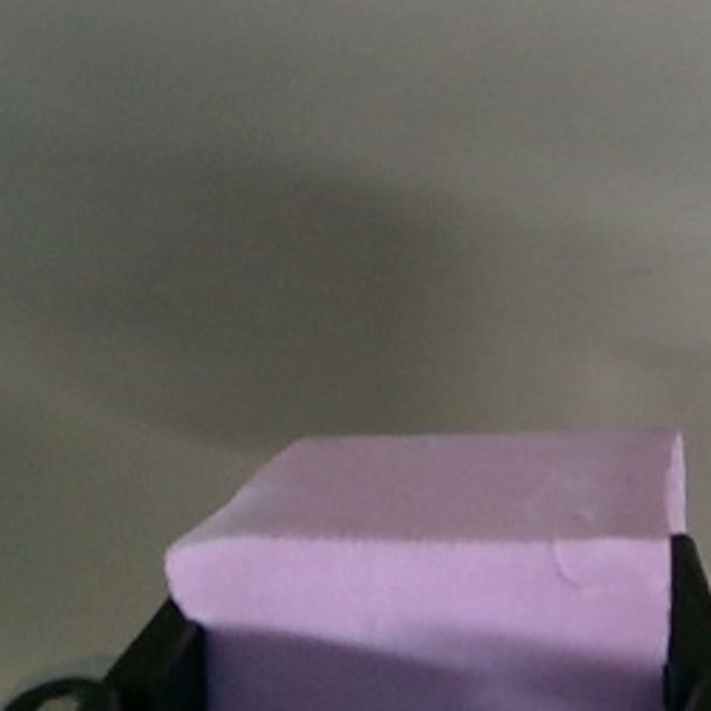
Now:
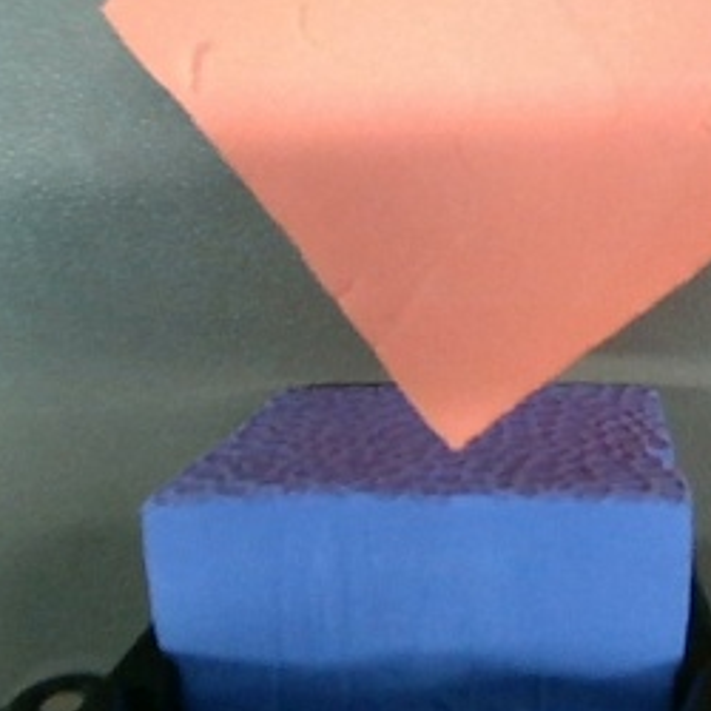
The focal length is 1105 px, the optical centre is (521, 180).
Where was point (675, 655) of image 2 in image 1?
on the gripper
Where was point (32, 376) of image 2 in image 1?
out of view
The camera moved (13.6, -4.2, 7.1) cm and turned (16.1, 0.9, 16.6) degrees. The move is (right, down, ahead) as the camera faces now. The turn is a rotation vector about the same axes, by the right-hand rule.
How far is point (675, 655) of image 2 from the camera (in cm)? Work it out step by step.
Same point in image 1: it moves with the camera, so can't triangulate
Depth by eye ≈ 11.5 cm
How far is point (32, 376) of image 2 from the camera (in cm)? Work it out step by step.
Same point in image 1: out of view, so can't triangulate
Depth by eye ≈ 18.3 cm
